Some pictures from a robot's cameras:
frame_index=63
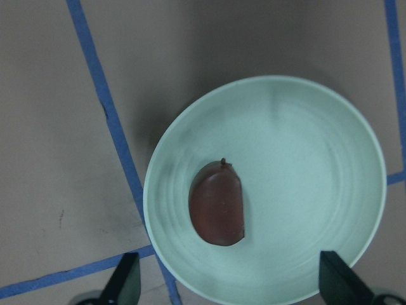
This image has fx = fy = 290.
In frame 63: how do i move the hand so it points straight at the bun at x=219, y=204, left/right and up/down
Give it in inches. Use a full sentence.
To center the bun at x=219, y=204 on the tool axis, the gripper moves 0.1 inches left and 0.6 inches up.

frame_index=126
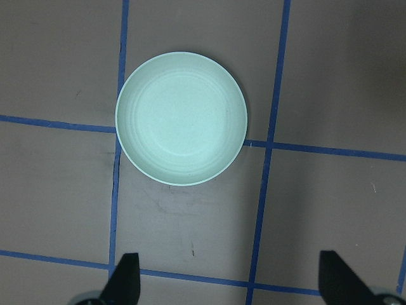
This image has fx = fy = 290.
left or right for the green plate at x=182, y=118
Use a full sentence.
The green plate at x=182, y=118 lies to the gripper's left.

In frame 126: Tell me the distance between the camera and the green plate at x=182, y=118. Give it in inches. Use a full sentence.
Along the camera's viewing axis, the green plate at x=182, y=118 is 18.1 inches out.

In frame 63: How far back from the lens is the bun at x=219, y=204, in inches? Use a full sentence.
The depth of the bun at x=219, y=204 is 8.4 inches.

